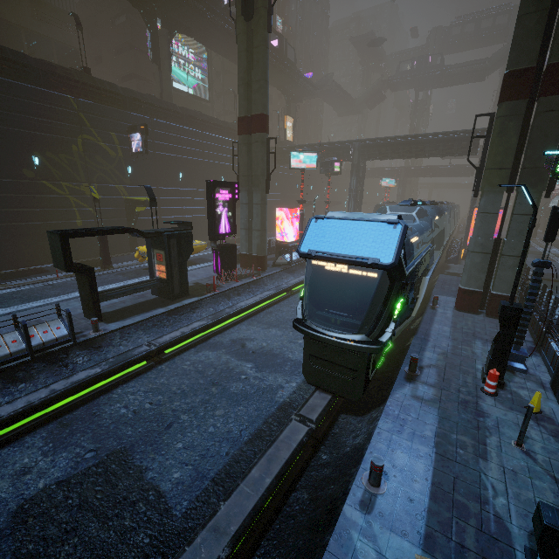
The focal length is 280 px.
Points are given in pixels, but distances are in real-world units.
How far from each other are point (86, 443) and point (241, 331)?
7.28 metres

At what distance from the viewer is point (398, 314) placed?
728 centimetres

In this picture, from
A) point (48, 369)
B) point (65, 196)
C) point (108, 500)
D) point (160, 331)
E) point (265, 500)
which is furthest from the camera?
point (65, 196)

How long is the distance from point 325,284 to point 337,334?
2.20 metres

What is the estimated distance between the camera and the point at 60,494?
19.8ft

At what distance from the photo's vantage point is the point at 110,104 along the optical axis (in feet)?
75.5

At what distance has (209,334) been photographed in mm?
12812

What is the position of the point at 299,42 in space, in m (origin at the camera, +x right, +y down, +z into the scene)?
(4.10, -49.45, 58.28)

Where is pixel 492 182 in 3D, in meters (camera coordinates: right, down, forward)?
(9.18, -4.20, 12.06)

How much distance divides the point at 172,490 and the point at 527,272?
22.8m

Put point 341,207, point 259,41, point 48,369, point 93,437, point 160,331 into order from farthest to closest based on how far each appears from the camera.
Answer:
point 341,207, point 259,41, point 160,331, point 48,369, point 93,437

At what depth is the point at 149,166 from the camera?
26.3 meters

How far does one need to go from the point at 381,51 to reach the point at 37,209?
8376 cm

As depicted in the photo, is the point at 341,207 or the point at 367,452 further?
the point at 341,207

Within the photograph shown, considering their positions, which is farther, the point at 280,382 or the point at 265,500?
the point at 280,382

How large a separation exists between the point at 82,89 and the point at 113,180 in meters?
6.64

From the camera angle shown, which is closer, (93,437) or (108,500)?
(108,500)

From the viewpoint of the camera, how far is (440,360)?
9.52m

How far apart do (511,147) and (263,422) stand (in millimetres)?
14253

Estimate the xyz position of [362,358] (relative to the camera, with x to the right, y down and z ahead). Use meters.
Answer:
(2.18, 2.07, 7.32)

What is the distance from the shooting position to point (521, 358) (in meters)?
8.94

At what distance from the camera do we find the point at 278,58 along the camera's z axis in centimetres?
3925

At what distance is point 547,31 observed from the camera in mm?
10586
